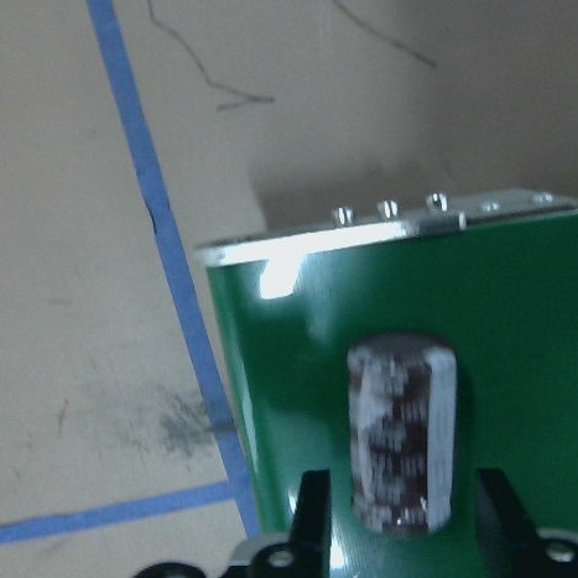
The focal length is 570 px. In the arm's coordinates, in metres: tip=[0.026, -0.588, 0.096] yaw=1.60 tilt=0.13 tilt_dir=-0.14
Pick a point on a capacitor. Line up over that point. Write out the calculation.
Capacitor: pixel (401, 374)
Where the gripper would land: (398, 471)
Gap right in the picture ~ 0.001 m
Gap up in the picture ~ 0.032 m
Picture right, in the arm's axes = (cos(yaw), sin(yaw)) = (cos(1.60), sin(1.60)) = (-0.029, 1.000)
Picture up, in the arm's axes = (-sin(yaw), cos(yaw)) = (-1.000, -0.029)
Move = gap right * picture right + gap up * picture up = 0.001 * (-0.029, 1.000) + 0.032 * (-1.000, -0.029) = (-0.032, 0.000) m
New position = tip + move = (0.026, -0.588) + (-0.032, 0.000) = (-0.006, -0.588) m
Length of the move = sqrt((-0.032)**2 + 0.000**2) = 0.032 m
Lined up to begin with (within 0.02 m)? 0.032 >= 0.02, so no
